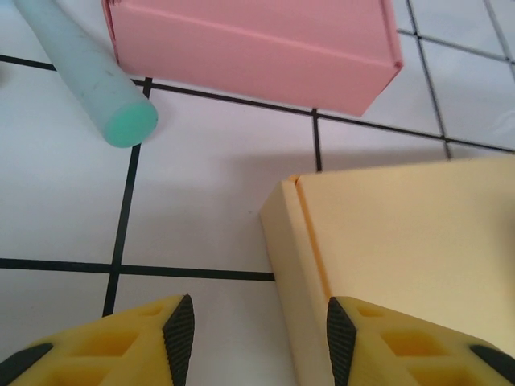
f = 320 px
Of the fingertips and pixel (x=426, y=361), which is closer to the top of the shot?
the fingertips

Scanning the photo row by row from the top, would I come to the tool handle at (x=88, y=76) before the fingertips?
yes

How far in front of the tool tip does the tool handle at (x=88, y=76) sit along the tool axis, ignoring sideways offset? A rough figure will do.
7cm

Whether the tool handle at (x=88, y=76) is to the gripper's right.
no

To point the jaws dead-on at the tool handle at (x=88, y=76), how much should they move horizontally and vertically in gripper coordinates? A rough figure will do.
left 7cm, up 6cm

